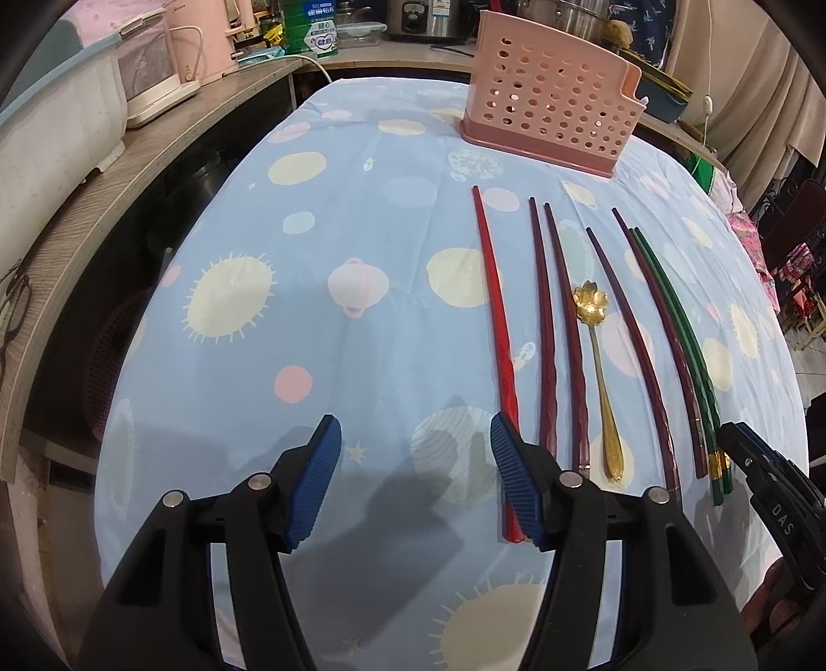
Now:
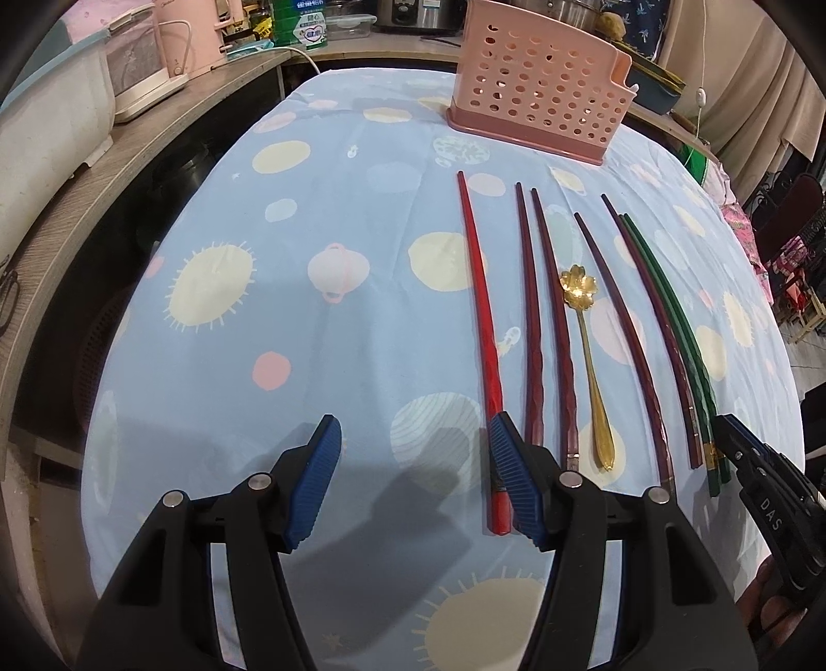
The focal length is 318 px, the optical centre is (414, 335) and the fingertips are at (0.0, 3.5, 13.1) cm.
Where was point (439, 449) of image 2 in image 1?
[456, 461]
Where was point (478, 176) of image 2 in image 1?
[493, 191]
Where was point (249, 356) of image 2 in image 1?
[269, 369]
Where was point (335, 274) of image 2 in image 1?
[355, 289]
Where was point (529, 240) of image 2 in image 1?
[543, 255]
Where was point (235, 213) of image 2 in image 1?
[252, 225]
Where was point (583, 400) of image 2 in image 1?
[594, 413]
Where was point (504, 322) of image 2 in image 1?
[520, 337]
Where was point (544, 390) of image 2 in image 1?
[557, 403]
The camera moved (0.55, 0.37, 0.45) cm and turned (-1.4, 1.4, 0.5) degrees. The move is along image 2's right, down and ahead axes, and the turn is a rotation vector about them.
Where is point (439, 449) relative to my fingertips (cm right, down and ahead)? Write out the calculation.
Match in image 1: (456, 461)
Lens distortion: too large to triangulate
Depth by eye ≈ 13.1 cm
Right of the camera ≈ 1.1 cm
Down from the camera ≈ 5.0 cm
Offset = (right, down, depth) − fingertips = (1.1, 5.0, 13.1) − (0.0, 3.5, 13.1) = (1.1, 1.5, 0.0) cm
Would closing now pinch that exact spot? maybe
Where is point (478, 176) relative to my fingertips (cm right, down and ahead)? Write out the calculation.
Match in image 1: (493, 191)
Lens distortion: too large to triangulate
Depth by eye ≈ 22.7 cm
Right of the camera ≈ 5.1 cm
Down from the camera ≈ -12.6 cm
Offset = (right, down, depth) − fingertips = (5.1, -12.6, 22.7) − (0.0, 3.5, 13.1) = (5.1, -16.1, 9.6) cm
Would closing now pinch that exact spot? no
